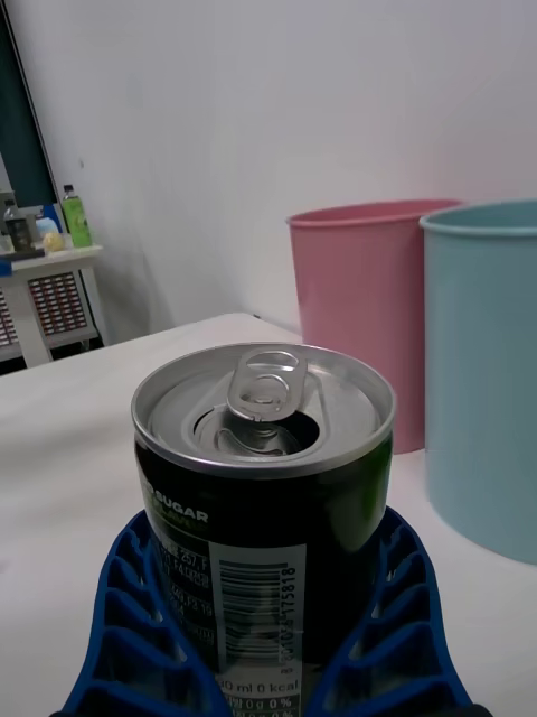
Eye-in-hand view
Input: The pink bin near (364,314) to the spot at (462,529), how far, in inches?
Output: About 7.2 in.
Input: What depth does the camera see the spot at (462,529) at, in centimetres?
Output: About 32.3 cm.
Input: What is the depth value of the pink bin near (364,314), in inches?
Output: About 14.6 in.
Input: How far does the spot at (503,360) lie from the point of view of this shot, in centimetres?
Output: About 25.3 cm.
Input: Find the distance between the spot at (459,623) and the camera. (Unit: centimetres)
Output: About 26.3 cm.
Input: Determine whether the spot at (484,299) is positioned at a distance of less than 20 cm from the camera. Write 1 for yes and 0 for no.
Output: 0
